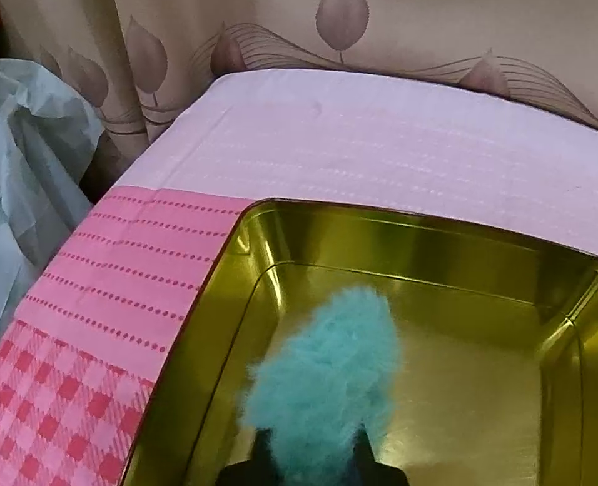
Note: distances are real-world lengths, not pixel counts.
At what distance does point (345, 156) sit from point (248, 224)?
0.130m

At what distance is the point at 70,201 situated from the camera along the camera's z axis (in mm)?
645

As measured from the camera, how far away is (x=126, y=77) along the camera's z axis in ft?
1.294

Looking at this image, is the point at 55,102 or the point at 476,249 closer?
the point at 476,249

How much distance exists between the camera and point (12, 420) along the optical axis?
0.167 meters

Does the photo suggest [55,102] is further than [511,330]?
Yes

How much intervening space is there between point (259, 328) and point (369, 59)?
0.303m

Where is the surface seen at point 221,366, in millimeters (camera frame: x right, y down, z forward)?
(-34, 53, 158)

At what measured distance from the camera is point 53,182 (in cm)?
60.1

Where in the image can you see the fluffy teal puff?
[323, 375]

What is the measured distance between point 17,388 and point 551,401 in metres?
0.300

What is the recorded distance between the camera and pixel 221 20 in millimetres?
388

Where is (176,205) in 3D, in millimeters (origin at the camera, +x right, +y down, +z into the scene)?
(-87, -29, 265)

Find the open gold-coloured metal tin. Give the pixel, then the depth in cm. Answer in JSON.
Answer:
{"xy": [439, 250], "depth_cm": 16.7}

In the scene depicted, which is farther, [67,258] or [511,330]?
[67,258]

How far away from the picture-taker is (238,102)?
0.360 metres

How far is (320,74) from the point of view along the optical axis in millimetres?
376

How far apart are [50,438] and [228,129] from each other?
272 millimetres

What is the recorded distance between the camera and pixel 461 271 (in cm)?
17.2
